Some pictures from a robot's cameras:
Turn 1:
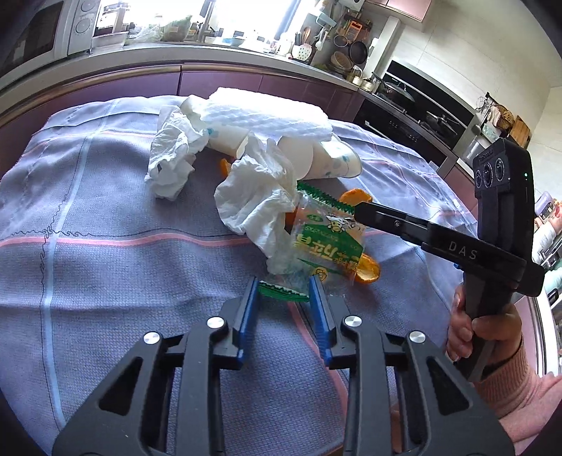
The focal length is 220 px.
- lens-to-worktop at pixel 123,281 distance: 0.097 metres
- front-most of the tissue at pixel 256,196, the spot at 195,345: The spot at 195,345
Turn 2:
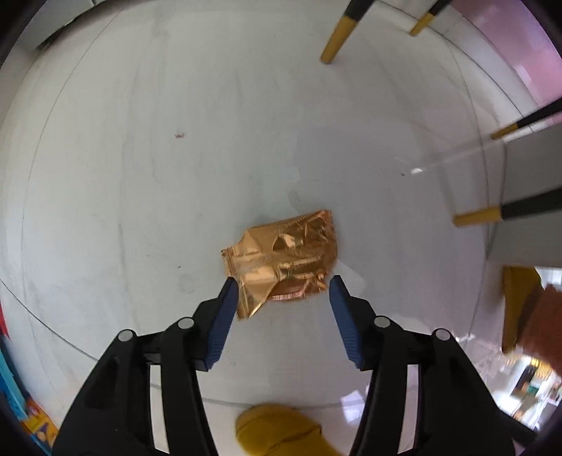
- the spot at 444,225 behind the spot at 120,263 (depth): 0.047 metres
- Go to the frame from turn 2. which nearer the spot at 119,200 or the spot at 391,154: The spot at 119,200
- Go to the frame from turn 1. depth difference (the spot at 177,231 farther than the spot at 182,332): 0.039 metres
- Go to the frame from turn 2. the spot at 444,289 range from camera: 0.205 metres
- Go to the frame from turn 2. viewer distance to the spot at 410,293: 0.200 metres
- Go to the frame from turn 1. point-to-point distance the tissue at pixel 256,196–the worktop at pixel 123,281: 0.101 metres
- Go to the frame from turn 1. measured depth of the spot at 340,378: 0.099 metres
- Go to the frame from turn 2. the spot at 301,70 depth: 0.200 metres
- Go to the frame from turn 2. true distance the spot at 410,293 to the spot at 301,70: 0.278 metres
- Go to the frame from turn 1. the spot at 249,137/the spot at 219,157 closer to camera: The spot at 249,137
